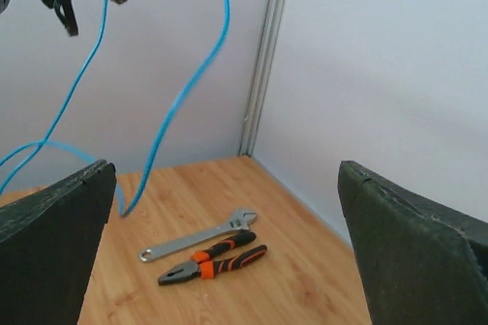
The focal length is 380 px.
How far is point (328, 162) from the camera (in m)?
0.799
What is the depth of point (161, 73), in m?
0.828
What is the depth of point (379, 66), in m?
0.675
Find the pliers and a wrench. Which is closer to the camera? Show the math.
Pliers: pixel (201, 266), depth: about 59.8 cm
Wrench: pixel (240, 221), depth: about 72.4 cm
Compare the depths: 59.8 < 72.4
Closer to the camera: pliers
